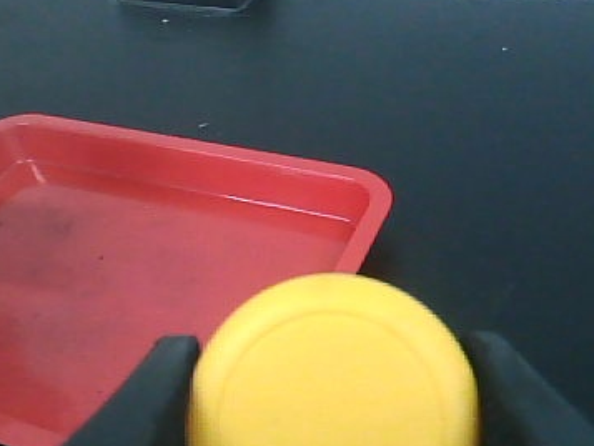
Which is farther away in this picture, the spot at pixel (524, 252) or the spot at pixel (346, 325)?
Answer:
the spot at pixel (524, 252)
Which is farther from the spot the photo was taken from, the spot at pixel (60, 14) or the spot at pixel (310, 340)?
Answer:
the spot at pixel (60, 14)
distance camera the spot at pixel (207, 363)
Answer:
0.109 metres
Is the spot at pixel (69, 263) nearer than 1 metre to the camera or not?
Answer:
yes
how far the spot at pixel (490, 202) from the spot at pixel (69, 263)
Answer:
0.289 metres
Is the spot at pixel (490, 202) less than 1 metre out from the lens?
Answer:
yes
